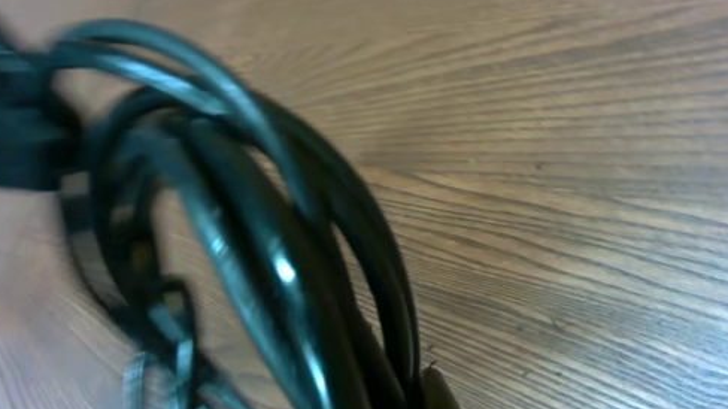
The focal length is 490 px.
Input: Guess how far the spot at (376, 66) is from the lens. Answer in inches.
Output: It's about 16.3 in away.
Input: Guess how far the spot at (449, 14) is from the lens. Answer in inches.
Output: It's about 15.1 in away.
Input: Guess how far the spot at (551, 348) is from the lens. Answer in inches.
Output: It's about 9.3 in away.
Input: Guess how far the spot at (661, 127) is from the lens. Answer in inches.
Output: It's about 9.6 in away.
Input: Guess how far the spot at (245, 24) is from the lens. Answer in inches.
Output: It's about 24.0 in away.
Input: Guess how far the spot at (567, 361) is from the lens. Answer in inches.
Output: It's about 9.0 in away.
